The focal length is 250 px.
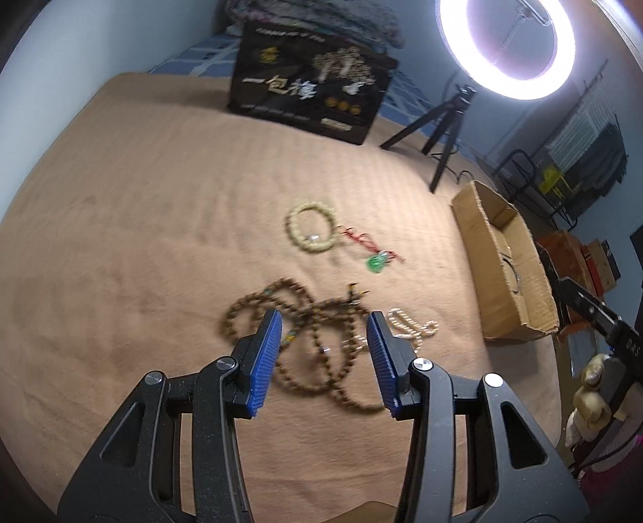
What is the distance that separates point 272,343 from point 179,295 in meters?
0.12

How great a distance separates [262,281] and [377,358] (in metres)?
0.14

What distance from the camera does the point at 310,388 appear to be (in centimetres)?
17.2

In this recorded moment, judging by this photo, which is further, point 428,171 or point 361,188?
point 428,171

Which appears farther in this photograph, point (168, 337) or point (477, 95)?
point (477, 95)

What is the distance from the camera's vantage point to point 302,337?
195 millimetres

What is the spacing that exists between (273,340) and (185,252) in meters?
0.14

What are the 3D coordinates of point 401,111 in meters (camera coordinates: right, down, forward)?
(0.239, -0.431, 0.633)

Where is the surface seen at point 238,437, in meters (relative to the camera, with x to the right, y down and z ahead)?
(-0.061, 0.134, 0.136)

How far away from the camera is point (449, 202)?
404 mm

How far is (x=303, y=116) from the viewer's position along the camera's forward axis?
345mm

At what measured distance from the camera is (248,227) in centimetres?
23.2

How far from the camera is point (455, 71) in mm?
1186

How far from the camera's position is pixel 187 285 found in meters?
0.18

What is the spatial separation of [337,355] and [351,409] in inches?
1.95

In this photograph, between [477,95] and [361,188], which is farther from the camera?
[477,95]

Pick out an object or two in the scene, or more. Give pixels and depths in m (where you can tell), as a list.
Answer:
- white pearl necklace [409, 324]
- tripod [450, 139]: 0.353 m
- black printed bag [309, 93]: 0.319 m
- clothes rack [562, 169]
- cardboard box [518, 278]: 0.360 m
- brown bead necklace [317, 342]

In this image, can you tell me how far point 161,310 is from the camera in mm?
163
